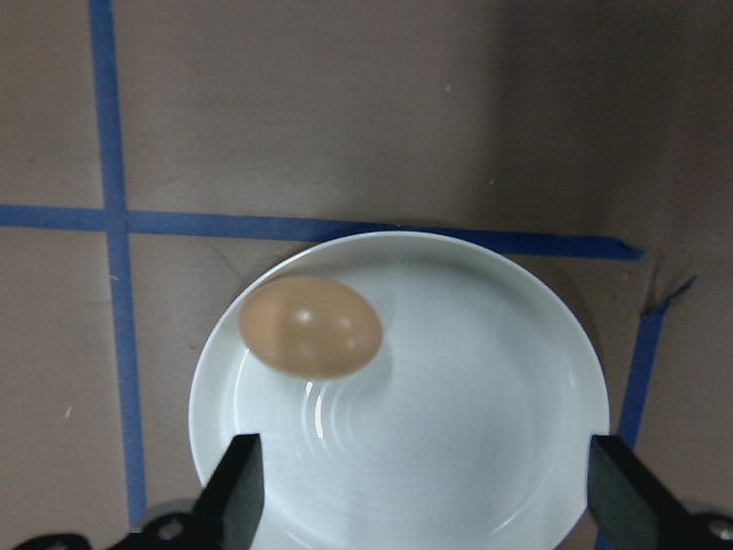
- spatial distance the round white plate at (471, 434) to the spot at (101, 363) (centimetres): 17.6
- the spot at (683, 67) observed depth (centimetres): 20.6
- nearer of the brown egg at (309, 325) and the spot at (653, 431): brown egg at (309, 325)
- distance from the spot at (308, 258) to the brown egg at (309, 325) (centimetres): 2.8
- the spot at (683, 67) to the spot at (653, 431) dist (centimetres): 16.0
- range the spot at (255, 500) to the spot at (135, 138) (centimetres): 15.9
